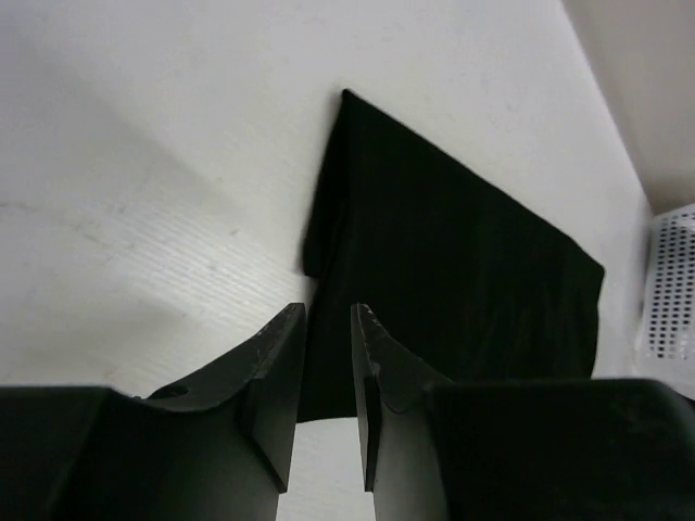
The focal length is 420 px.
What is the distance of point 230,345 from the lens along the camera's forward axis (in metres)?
0.203

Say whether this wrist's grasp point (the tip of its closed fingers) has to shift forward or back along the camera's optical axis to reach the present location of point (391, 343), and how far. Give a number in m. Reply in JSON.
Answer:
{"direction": "back", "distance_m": 0.046}

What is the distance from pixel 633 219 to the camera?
655 millimetres

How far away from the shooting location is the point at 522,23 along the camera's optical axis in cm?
41.4

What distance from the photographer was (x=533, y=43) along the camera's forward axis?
16.93 inches

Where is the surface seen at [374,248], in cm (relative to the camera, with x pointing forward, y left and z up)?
(26.4, -2.2, 1.2)

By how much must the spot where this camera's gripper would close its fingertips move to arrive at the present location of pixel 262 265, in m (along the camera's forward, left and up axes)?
(0.066, 0.034, 0.017)

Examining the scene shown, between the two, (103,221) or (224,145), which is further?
(224,145)

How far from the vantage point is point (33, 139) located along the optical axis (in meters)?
0.153

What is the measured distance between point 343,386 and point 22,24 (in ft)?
0.721

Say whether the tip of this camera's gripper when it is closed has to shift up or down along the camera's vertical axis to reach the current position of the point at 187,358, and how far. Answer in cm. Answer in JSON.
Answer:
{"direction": "down", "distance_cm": 2.5}

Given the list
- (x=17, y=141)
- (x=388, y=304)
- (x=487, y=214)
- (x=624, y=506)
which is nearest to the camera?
(x=624, y=506)

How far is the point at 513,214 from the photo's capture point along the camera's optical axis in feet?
1.258

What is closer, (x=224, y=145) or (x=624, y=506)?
(x=624, y=506)

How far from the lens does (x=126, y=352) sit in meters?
0.173

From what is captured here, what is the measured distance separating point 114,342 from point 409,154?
21.2 cm

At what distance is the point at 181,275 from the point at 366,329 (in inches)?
4.23

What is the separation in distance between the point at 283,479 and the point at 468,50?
35.4 cm

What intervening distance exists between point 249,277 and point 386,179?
0.115 meters

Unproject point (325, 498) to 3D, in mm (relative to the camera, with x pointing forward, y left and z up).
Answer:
(240, 8, -132)

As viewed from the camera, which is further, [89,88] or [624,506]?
[89,88]

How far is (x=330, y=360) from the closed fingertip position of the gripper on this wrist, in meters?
0.100

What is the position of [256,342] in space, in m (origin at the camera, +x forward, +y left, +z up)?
(0.104, 0.020, -0.019)

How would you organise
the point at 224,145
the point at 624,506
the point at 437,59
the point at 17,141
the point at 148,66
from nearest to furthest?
the point at 624,506, the point at 17,141, the point at 148,66, the point at 224,145, the point at 437,59

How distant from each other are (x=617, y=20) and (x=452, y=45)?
335 millimetres

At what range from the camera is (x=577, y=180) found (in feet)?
1.645

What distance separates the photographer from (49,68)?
0.157 metres
